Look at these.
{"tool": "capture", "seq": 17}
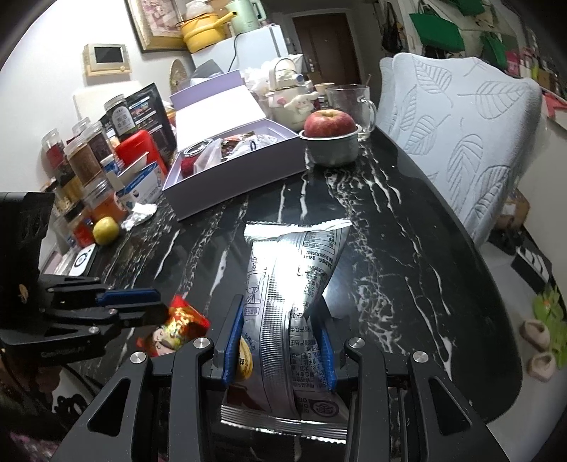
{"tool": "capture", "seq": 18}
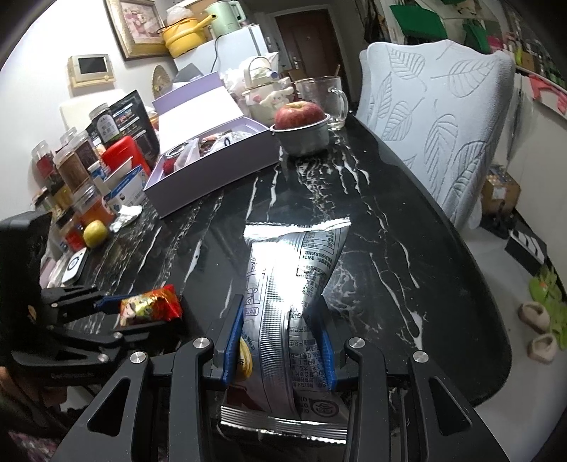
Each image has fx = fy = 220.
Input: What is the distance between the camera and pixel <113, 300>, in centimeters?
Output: ~15.7 centimeters
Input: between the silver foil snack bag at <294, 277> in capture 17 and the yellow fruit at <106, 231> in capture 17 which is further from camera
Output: the yellow fruit
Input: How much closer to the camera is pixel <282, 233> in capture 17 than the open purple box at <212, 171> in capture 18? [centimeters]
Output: 19.5 centimeters
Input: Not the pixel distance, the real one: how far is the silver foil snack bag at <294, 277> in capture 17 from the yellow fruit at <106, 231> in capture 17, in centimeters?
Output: ~40.6 centimeters
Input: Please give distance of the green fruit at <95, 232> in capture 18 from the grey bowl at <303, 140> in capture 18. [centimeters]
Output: ~42.0 centimeters
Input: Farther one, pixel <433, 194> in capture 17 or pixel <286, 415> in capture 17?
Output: pixel <433, 194> in capture 17
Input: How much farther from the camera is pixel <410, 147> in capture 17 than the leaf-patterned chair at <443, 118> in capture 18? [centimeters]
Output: 15.9 centimeters
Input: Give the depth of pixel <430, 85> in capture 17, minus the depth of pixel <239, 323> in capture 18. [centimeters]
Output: 20.7 centimeters
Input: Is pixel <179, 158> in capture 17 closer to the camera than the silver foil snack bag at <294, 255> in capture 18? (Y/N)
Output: N
